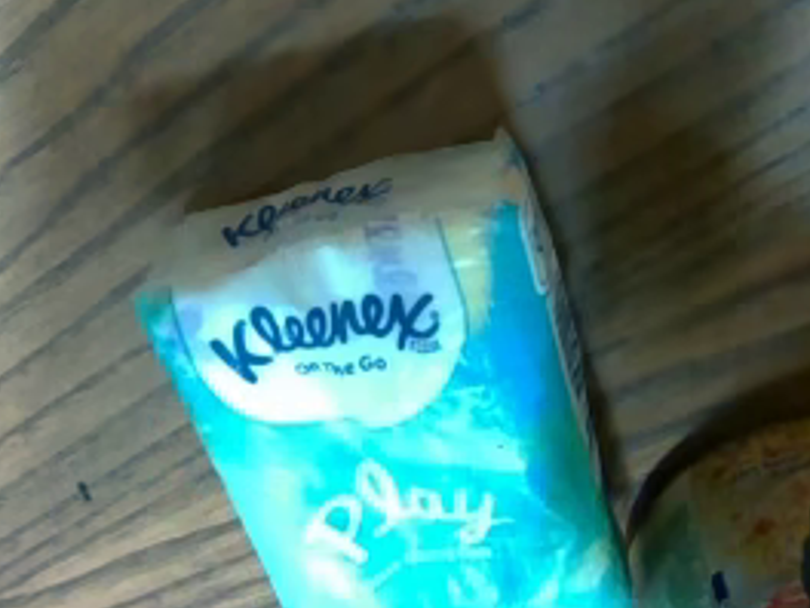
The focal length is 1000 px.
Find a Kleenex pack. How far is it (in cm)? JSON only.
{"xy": [354, 311], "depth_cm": 12.5}
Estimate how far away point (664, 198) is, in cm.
14.2
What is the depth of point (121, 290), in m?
0.161
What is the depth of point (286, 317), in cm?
12.5
